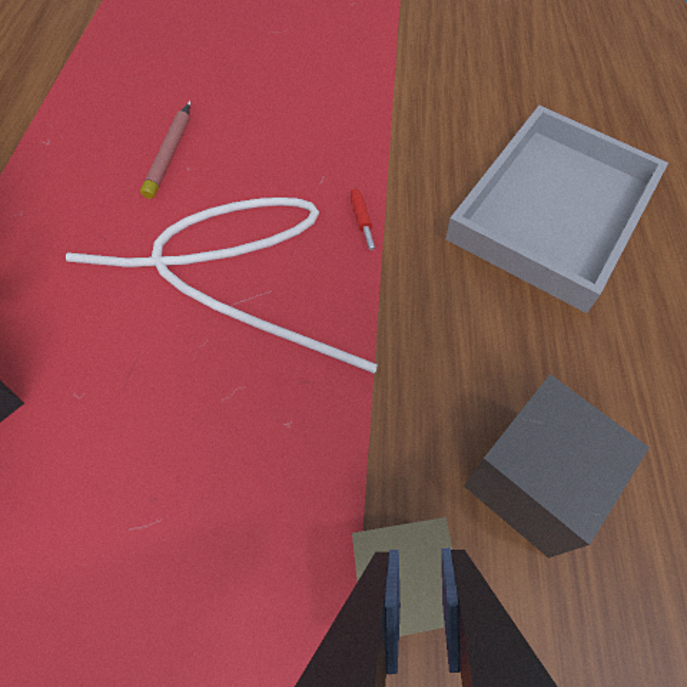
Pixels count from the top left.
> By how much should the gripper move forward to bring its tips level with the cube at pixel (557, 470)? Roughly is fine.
Approx. 8 cm.
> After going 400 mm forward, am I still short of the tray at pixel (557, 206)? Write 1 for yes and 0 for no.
0
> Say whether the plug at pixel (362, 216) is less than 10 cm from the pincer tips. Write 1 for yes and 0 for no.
0
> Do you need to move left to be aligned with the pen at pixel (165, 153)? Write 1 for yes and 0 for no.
1
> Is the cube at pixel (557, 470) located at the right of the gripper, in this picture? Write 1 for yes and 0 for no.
1
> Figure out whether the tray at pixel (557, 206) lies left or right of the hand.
Right.
